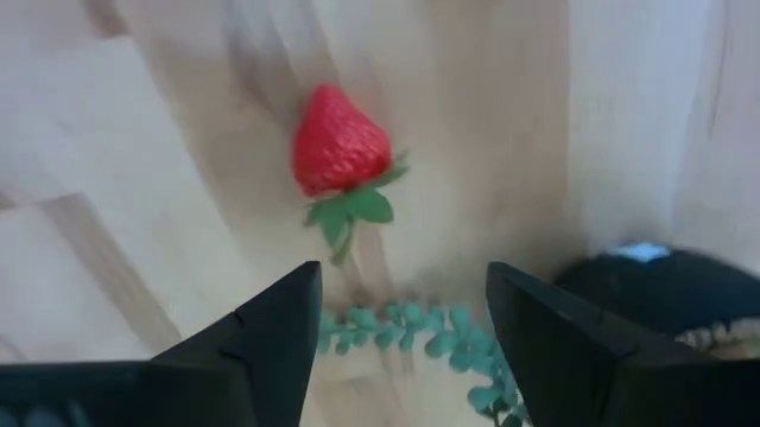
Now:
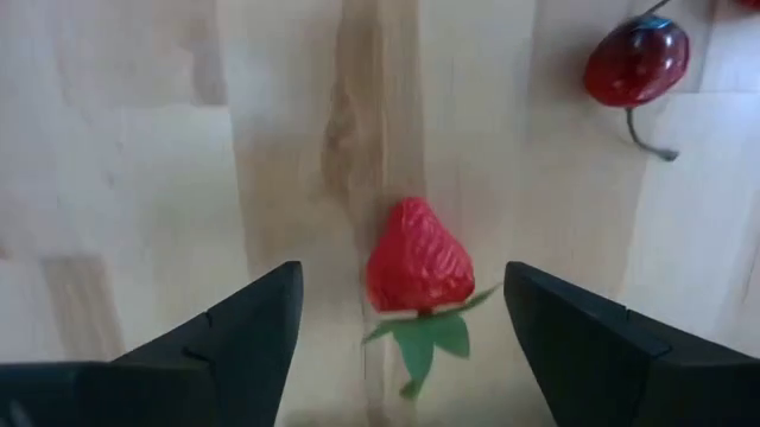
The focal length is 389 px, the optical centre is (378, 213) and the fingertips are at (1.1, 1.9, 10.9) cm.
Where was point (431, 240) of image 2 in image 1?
[345, 124]
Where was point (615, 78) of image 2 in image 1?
out of view
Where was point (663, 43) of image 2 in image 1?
out of view
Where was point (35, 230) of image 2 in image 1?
[25, 180]
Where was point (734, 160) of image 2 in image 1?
out of view
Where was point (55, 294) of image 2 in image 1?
[61, 229]
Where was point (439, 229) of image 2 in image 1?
[355, 113]
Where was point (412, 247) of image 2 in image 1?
[327, 133]
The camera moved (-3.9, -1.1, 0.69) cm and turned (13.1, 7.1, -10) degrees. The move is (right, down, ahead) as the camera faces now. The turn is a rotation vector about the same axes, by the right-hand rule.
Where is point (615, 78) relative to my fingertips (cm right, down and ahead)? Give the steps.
Same point in image 1: out of view, so can't triangulate
Depth: about 10.6 cm
Right of the camera = (x - centre x) * depth / focal length = (615 - 378) * 10.6 / 389 = 6.5 cm
Down from the camera = (y - centre y) * depth / focal length = (78 - 213) * 10.6 / 389 = -3.7 cm
Offset = (right, down, depth) - fingertips = (6.5, -3.7, 10.6) - (1.1, 1.9, 10.9) = (5.4, -5.6, -0.3) cm
Between the fingers? no
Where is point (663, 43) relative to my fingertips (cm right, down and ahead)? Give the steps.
Same point in image 1: out of view, so can't triangulate
Depth: about 9.8 cm
Right of the camera: about 7.3 cm
Down from the camera: about -4.4 cm
Offset = (right, down, depth) - fingertips = (7.3, -4.4, 9.8) - (1.1, 1.9, 10.9) = (6.2, -6.3, -1.1) cm
Between the fingers? no
